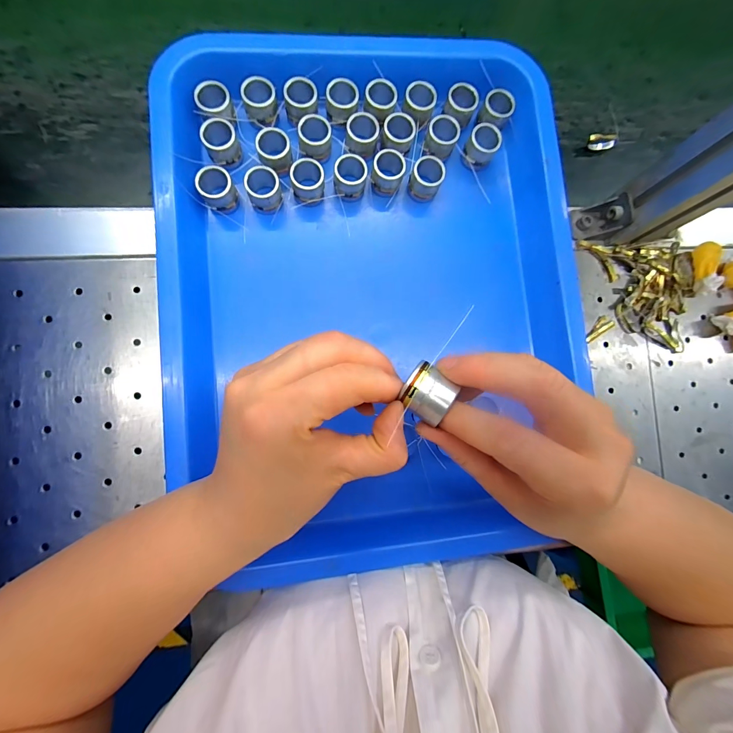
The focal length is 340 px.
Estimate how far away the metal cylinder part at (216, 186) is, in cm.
25.4
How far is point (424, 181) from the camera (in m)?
0.27
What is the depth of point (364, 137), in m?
0.26
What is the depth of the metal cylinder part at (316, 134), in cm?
26.6
